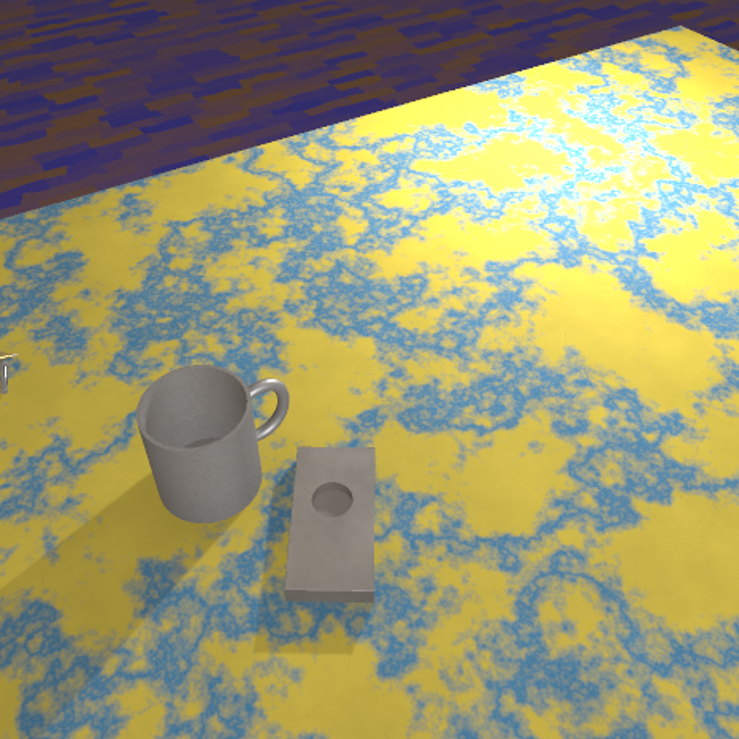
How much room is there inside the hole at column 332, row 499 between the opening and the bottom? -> about 0.010 m
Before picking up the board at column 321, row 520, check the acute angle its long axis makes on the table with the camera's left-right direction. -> about 90 deg
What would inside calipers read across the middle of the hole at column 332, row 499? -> about 0.031 m
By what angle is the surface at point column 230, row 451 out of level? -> about 90 deg
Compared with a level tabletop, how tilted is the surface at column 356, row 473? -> about 0 deg
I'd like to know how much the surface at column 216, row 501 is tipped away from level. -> about 90 deg
